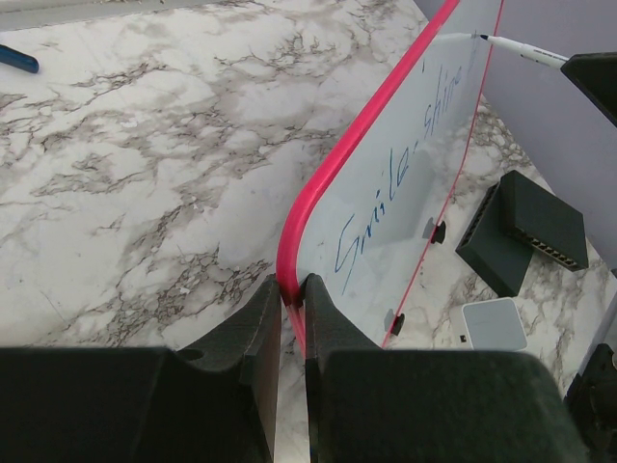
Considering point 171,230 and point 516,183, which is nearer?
point 171,230

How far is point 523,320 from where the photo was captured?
0.525 meters

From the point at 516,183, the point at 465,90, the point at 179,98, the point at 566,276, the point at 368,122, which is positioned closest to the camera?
the point at 368,122

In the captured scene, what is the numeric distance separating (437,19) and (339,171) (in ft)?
0.405

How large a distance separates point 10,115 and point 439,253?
1.581 ft

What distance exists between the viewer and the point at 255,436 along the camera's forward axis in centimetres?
6.8

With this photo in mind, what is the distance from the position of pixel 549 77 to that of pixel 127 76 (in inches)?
25.56

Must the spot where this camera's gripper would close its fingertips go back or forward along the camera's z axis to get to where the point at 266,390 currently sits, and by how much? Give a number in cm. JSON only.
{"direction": "back", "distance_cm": 7.0}

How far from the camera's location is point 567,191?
0.695 meters

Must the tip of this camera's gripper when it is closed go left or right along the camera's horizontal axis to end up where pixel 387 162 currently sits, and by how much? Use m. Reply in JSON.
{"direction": "right", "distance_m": 0.045}

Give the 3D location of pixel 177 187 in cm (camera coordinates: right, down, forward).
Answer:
(-13.2, -4.8, 37.1)

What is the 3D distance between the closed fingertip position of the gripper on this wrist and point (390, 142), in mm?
90

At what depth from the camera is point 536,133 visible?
0.687 metres

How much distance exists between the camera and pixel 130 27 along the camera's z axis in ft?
1.341

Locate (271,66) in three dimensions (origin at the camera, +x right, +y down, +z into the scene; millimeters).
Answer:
(-52, -217, 481)

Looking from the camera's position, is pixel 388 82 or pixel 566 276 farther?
pixel 566 276

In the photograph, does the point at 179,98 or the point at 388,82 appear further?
the point at 179,98

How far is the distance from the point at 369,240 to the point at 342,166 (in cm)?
7.6

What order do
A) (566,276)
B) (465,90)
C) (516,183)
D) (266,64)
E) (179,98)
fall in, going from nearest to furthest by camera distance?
(465,90), (179,98), (266,64), (516,183), (566,276)

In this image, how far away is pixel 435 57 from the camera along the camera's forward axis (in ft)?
0.701

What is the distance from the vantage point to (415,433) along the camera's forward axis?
1.16 inches

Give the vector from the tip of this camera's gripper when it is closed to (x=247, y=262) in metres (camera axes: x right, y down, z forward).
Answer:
(-0.057, 0.008, 0.227)

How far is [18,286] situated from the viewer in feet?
0.947

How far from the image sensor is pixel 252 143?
1.402 ft

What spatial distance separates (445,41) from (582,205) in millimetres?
628

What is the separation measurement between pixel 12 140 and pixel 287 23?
0.371 meters

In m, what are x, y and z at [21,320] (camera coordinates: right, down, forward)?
(-0.220, 0.064, 0.283)
